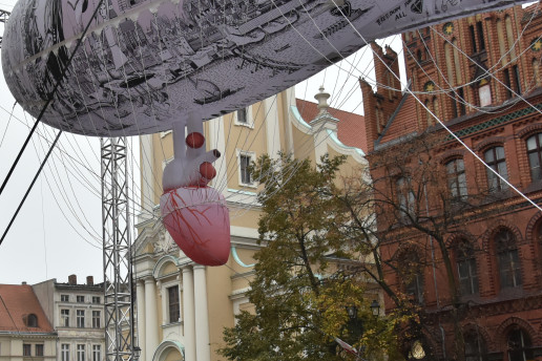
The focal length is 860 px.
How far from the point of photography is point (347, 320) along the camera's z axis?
29.1m

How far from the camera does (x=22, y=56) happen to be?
11.0 m

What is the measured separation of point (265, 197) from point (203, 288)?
54.7 ft

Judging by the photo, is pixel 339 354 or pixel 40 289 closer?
pixel 339 354

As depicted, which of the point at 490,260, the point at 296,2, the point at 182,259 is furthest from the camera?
the point at 182,259

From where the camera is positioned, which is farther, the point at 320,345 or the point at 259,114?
the point at 259,114

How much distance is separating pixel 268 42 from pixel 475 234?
28.8 meters

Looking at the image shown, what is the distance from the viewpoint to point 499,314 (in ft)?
116

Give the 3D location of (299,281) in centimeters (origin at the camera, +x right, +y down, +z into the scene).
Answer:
(105, 370, 3141)

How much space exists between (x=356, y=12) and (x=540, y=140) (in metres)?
28.5

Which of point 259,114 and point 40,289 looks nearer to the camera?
point 259,114

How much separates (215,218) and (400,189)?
23.3m

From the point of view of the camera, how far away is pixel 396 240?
33.5 meters

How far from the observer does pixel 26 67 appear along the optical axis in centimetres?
1101

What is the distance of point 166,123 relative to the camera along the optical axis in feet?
35.8

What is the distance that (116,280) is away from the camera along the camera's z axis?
17102mm

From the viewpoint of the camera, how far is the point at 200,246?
990cm

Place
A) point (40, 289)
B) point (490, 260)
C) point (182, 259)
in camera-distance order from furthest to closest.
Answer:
point (40, 289) → point (182, 259) → point (490, 260)

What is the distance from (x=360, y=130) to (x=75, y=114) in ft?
138

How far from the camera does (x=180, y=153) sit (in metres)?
10.4

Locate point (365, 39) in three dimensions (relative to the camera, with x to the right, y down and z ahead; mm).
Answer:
(952, -1447, 9128)

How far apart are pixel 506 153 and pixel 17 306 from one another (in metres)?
50.3

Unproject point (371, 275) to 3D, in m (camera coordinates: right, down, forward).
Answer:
(3.46, 3.32, 30.26)
